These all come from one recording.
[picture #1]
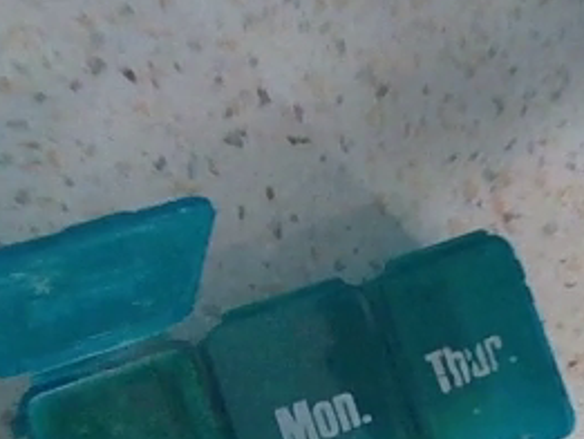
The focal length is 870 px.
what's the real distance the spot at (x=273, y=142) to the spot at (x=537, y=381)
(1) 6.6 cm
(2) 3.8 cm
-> 1
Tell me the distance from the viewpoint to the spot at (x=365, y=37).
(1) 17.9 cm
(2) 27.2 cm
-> 1
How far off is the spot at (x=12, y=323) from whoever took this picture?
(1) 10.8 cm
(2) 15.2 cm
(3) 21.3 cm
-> 1
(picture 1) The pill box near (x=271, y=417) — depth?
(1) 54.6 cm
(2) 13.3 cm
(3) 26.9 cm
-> 2
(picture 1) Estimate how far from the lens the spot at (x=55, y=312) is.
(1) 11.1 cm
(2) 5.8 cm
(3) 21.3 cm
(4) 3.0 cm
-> 1
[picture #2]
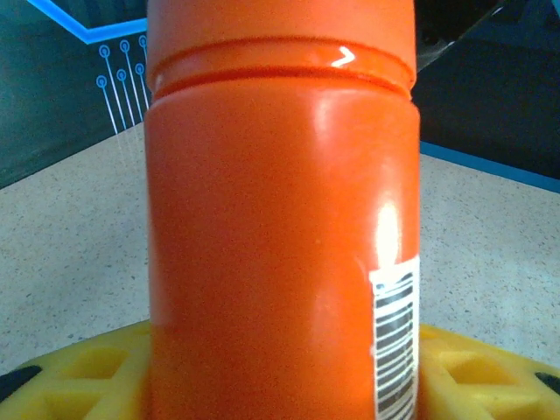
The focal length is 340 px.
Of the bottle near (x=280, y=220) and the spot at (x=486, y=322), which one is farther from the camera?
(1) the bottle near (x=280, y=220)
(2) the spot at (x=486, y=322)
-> 2
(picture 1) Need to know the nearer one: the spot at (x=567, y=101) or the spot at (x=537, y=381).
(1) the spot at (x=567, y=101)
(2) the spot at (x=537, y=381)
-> 2
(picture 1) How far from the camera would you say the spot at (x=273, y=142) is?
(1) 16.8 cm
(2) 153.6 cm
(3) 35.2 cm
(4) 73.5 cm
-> 1
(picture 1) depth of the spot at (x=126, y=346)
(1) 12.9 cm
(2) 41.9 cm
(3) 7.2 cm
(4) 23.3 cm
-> 1
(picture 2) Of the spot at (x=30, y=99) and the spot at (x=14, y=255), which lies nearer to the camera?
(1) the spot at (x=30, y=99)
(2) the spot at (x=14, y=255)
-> 2
